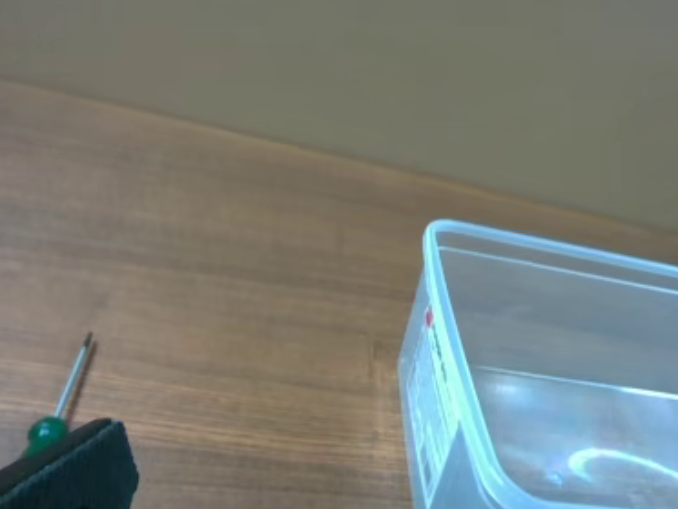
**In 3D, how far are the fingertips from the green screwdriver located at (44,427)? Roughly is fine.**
Close to 9 inches.

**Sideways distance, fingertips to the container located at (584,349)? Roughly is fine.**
That's 4 inches to the right.

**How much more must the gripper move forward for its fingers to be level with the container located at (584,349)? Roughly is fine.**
Roughly 10 inches ahead of the tips.

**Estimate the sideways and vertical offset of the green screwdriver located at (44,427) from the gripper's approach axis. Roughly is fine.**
The gripper should go 6 inches to the left and 4 inches down.

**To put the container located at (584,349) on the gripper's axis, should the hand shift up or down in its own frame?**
To aim directly at the container located at (584,349), the end effector must shift, in its own frame, down.

